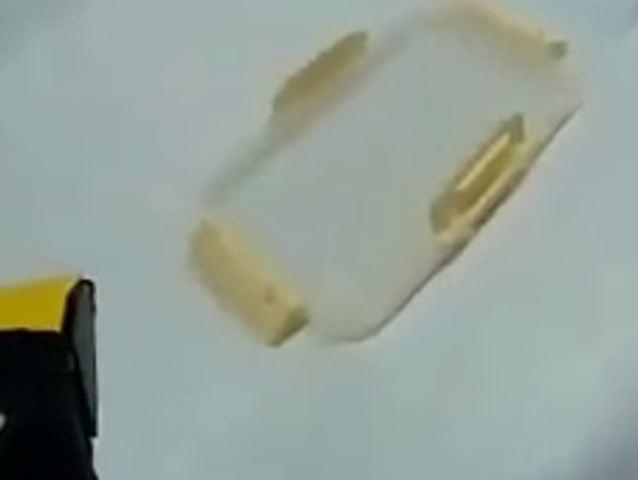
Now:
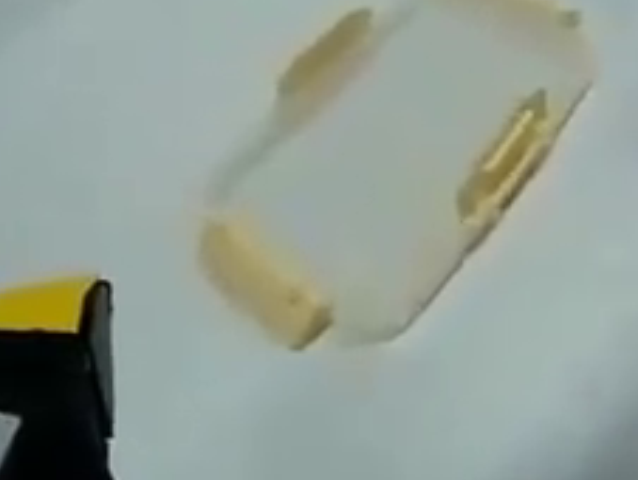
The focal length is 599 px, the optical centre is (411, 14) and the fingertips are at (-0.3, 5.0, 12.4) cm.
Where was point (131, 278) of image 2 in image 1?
[115, 277]
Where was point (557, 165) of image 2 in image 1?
[534, 187]
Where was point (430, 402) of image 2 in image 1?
[395, 402]
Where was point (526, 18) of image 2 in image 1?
[514, 47]
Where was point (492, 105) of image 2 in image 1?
[472, 129]
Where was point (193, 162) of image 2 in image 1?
[191, 167]
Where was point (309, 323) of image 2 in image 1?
[284, 321]
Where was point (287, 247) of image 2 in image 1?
[270, 252]
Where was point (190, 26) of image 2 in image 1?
[198, 41]
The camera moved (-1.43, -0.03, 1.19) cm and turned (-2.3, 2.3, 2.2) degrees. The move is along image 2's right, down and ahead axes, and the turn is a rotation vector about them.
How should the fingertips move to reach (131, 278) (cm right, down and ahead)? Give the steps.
In image 1: (115, 277)
Lens distortion: too large to triangulate
Estimated depth ≈ 21.3 cm
Right of the camera ≈ -11.7 cm
Down from the camera ≈ 11.0 cm
Offset = (right, down, depth) − fingertips = (-11.7, 11.0, 21.3) − (-0.3, 5.0, 12.4) = (-11.4, 6.0, 8.9) cm
If I closed now, would that point be between the fingertips? no
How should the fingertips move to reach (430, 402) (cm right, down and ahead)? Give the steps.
In image 1: (395, 402)
Lens distortion: too large to triangulate
Estimated depth ≈ 17.1 cm
Right of the camera ≈ 0.6 cm
Down from the camera ≈ 13.1 cm
Offset = (right, down, depth) − fingertips = (0.6, 13.1, 17.1) − (-0.3, 5.0, 12.4) = (0.9, 8.1, 4.7) cm
If I closed now, would that point be between the fingertips? no
